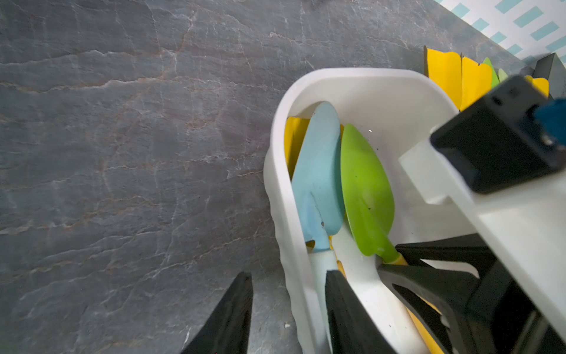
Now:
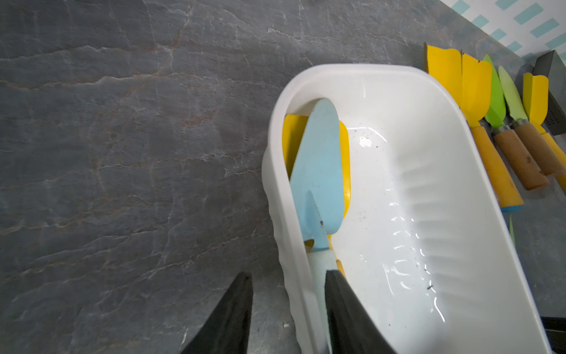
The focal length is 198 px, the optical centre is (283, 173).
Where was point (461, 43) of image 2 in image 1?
[461, 46]
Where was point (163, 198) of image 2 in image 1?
[167, 199]
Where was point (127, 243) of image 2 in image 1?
[132, 243]
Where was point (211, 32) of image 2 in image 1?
[214, 36]
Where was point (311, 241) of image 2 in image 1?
[312, 241]
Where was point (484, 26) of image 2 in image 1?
[484, 30]
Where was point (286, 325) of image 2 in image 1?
[288, 325]
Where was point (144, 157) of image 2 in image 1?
[148, 159]
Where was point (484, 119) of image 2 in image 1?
hidden
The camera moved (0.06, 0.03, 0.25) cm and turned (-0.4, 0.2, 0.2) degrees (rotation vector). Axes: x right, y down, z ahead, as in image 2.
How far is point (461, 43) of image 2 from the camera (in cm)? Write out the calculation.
In image 1: (461, 46)
Lens distortion: small, but non-square pixels can throw off triangulation
Estimated depth ≈ 32.6 cm
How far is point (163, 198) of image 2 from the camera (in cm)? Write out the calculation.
In image 1: (167, 199)
Lens distortion: small
With the camera's turn undone = (167, 199) rotated by (0.4, -0.2, -0.2) degrees = (166, 198)
Disparity in x = 166 − 163 = 3 px, too small to triangulate
Estimated depth ≈ 13.2 cm
